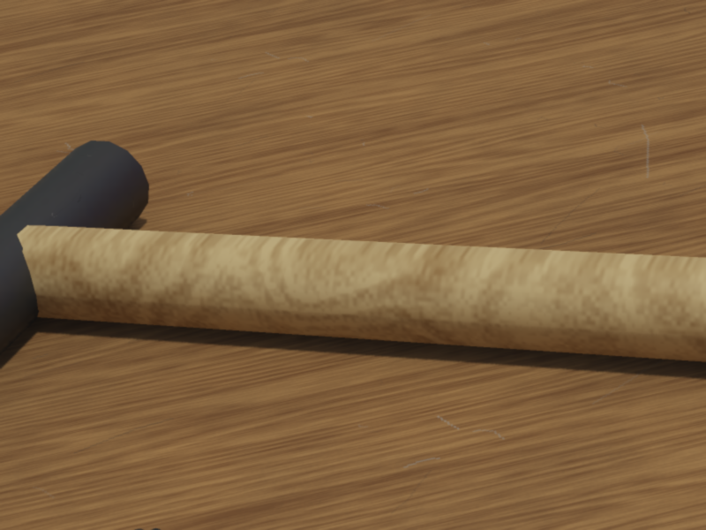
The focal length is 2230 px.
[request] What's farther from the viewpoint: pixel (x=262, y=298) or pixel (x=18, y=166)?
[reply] Farther: pixel (x=18, y=166)
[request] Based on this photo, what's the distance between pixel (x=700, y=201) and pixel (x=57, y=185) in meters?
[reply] My estimate is 0.177 m.
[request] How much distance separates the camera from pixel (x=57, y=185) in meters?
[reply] Looks like 0.617 m.
